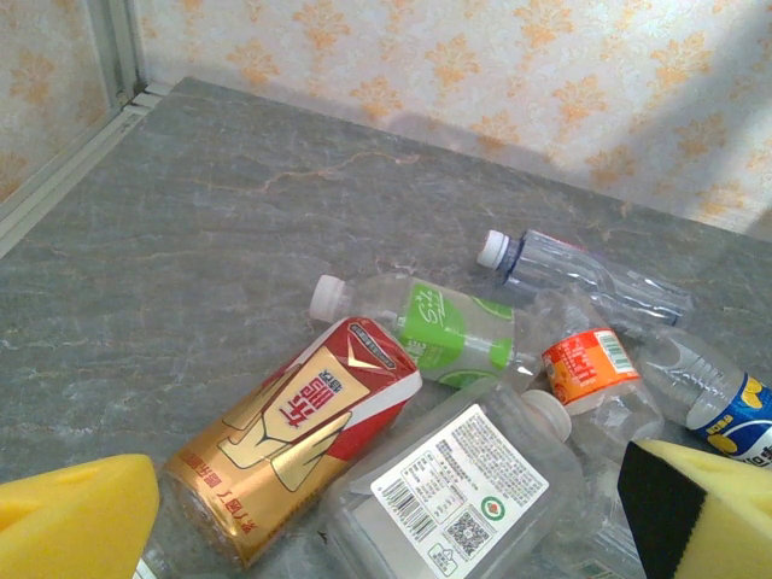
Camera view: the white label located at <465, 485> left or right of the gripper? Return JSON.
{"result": "right"}
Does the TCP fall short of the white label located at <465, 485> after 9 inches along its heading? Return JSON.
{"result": false}
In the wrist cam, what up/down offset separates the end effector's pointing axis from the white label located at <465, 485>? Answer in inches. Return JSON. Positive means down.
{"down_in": 5.2}
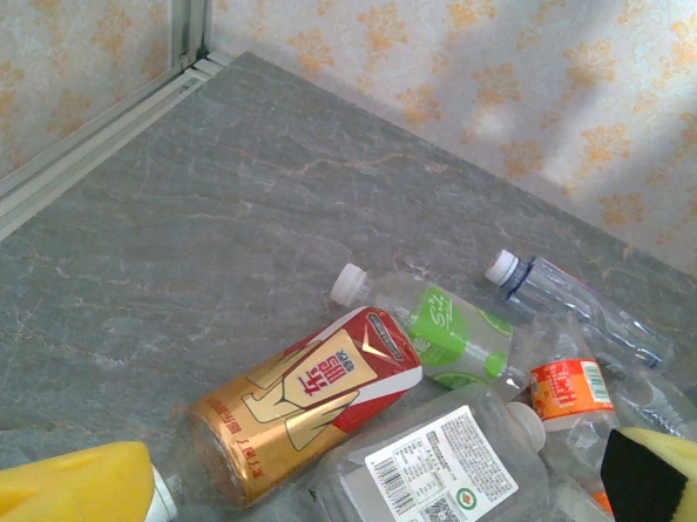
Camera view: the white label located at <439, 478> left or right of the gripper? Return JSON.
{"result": "right"}
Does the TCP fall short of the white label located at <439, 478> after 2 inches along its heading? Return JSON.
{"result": true}
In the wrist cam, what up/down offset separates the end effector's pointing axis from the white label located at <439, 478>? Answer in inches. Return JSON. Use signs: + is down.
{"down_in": 6.0}
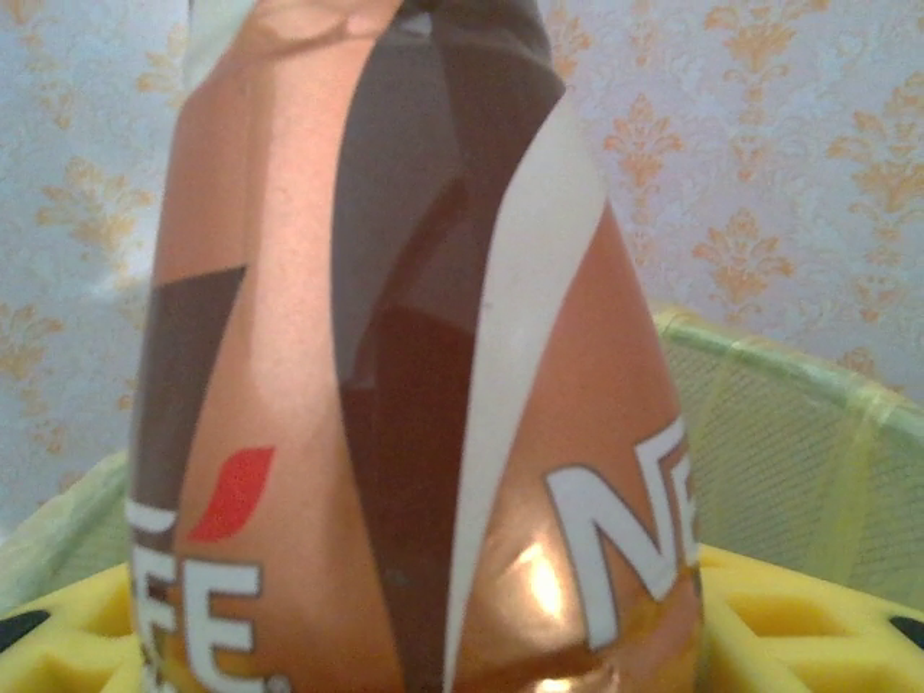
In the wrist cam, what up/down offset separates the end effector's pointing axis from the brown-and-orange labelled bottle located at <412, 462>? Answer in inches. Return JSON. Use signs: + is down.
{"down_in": -1.6}
